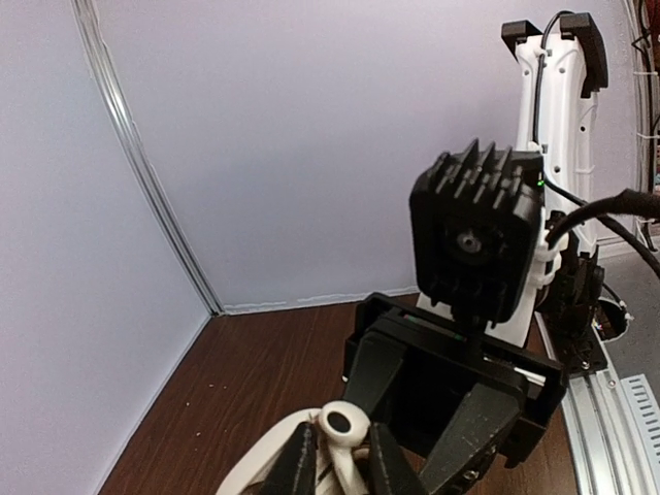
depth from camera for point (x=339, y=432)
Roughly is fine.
9 centimeters
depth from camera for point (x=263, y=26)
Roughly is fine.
51 centimeters
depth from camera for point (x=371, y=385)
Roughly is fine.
12 centimeters
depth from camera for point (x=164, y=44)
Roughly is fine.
55 centimeters
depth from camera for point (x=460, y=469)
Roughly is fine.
9 centimeters
